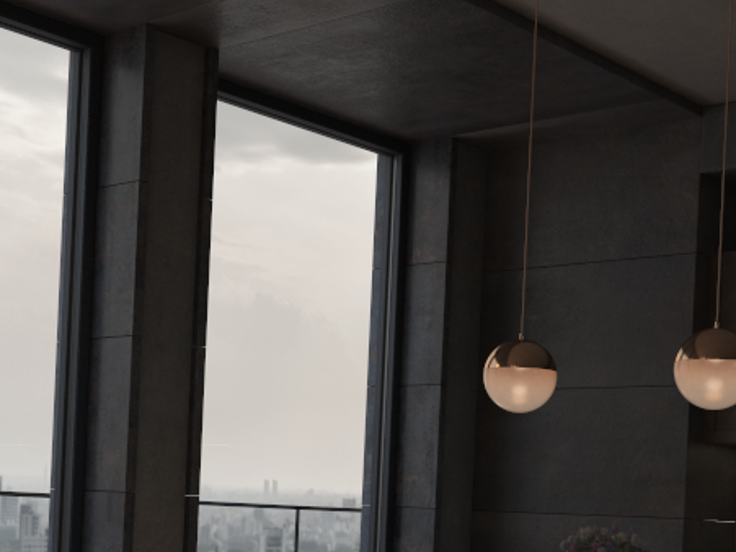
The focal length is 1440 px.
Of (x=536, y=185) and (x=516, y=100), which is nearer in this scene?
(x=516, y=100)

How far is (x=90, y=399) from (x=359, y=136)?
81.4 inches

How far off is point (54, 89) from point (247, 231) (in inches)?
43.9

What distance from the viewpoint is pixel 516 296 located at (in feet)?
23.6

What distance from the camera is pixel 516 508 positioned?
22.9 feet

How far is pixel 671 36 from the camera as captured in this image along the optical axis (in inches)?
228

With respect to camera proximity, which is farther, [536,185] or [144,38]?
[536,185]

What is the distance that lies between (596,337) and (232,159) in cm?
188

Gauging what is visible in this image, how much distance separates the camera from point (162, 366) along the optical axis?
572 centimetres

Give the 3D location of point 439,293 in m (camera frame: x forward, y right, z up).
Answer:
(7.08, 0.35, -0.09)

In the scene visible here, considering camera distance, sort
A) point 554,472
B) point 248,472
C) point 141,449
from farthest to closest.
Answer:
point 554,472 → point 248,472 → point 141,449

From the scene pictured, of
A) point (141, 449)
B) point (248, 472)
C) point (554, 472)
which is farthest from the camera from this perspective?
point (554, 472)

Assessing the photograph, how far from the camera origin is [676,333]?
657cm

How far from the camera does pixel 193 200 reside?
5.92m

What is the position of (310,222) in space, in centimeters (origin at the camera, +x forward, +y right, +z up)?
(683, -26, 24)

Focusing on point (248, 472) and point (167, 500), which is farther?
point (248, 472)

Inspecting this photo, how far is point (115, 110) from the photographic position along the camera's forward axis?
5840 mm

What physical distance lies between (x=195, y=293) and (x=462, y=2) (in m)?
1.54

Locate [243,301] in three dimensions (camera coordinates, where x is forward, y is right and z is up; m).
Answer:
(6.46, -0.55, -0.11)

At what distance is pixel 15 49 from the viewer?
18.6 feet

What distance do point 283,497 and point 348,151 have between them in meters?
1.70

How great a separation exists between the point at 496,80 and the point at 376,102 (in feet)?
2.11

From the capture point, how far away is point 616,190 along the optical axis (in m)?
6.91
